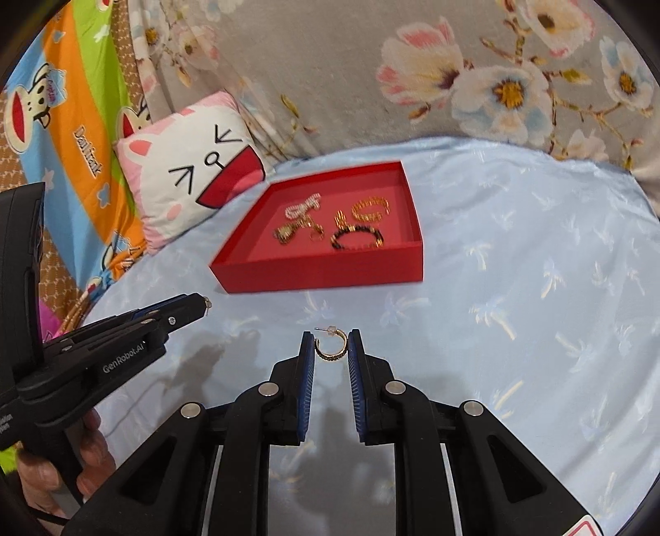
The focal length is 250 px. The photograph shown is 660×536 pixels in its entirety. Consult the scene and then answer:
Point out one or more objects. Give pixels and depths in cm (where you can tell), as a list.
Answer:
- colourful cartoon cloth [62, 103]
- red tray [322, 278]: 26.6 cm

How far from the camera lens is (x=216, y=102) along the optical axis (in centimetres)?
51.0

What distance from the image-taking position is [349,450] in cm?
15.2

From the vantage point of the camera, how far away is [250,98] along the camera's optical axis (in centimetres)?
51.2

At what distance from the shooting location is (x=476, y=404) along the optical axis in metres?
0.064

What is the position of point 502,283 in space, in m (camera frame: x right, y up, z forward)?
(0.176, -0.006, 0.220)

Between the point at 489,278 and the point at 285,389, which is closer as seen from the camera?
the point at 285,389

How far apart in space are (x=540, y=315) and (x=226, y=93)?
0.821 metres

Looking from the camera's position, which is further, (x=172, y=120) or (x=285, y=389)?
(x=172, y=120)

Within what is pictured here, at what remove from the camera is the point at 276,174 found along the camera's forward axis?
0.583 metres

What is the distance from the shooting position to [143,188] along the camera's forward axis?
442mm

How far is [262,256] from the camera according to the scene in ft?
1.177

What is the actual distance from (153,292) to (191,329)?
0.169 metres

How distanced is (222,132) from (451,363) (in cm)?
62.8

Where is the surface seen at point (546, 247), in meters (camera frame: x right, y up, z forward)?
(0.260, 0.037, 0.226)

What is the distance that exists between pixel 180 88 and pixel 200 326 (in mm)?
705

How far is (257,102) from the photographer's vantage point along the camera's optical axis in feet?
1.689

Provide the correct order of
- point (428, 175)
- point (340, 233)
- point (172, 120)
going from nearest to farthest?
1. point (340, 233)
2. point (428, 175)
3. point (172, 120)
